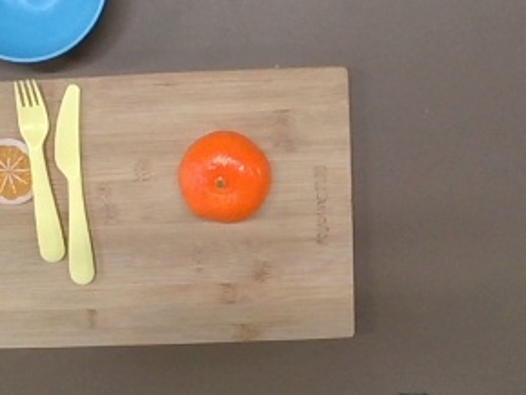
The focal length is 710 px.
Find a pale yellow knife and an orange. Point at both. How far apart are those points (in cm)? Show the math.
Pale yellow knife: at (80, 264), depth ≈ 61.4 cm
Orange: at (222, 177), depth ≈ 55.2 cm
Offset in the image plane ≈ 14.8 cm
Depth offset = 61.4 − 55.2 = 6.2 cm
Distance = √(offset in the image plane² + depth offset²) = √(14.8² + 6.2²) = 16.0 cm
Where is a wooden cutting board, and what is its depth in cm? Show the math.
Location: (182, 277)
Edge pixels: (159, 75), (167, 342)
Apparent span = √((167 − 159)² + (342 − 75)²) = 267 px
Physical span ≈ 23.6 cm
Distance from the camera = focal length × physical span / apparent span = 710 × 23.6 / 267 = 62.8 cm
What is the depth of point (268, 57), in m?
0.608
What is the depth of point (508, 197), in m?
0.616
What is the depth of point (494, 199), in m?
0.617
